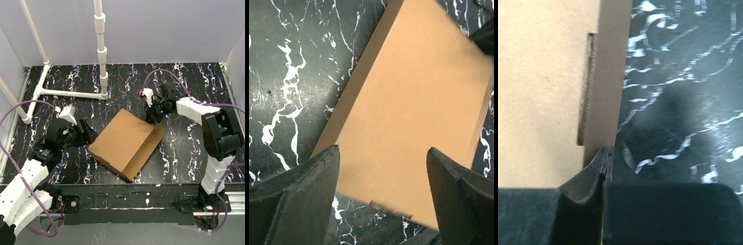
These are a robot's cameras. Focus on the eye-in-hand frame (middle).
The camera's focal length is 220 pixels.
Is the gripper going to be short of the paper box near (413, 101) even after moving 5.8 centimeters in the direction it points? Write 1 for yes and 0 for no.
1
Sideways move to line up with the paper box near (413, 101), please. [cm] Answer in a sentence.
To line the gripper up with the paper box near (413, 101), it needs to move 3.6 centimeters right.
